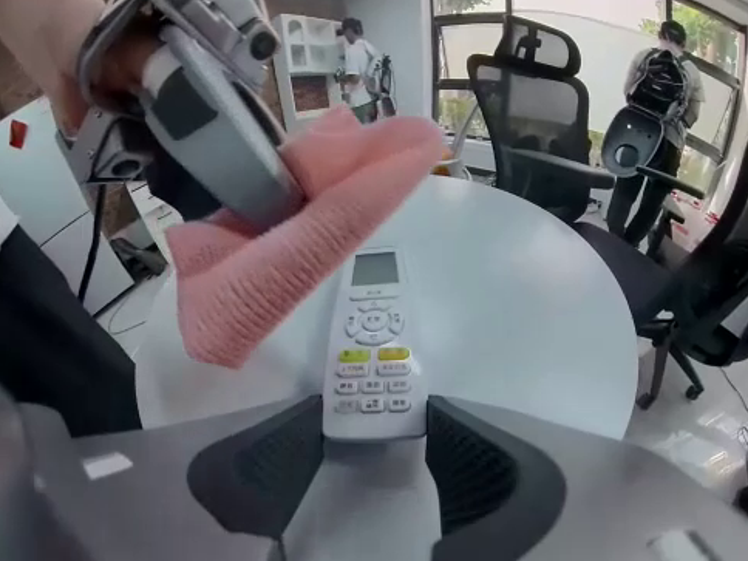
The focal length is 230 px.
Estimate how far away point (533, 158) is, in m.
0.338
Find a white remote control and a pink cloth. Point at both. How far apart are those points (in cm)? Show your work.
White remote control: at (374, 394), depth ≈ 9.1 cm
Pink cloth: at (241, 278), depth ≈ 8.4 cm
Gap across the image ≈ 7.1 cm
Depth gap = 9.1 - 8.4 = 0.7 cm
Total distance = sqrt(gap across the image^2 + depth gap^2) = sqrt(7.1^2 + 0.7^2) = 7.1 cm
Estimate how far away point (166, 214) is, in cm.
136.4
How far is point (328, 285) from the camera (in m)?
0.198
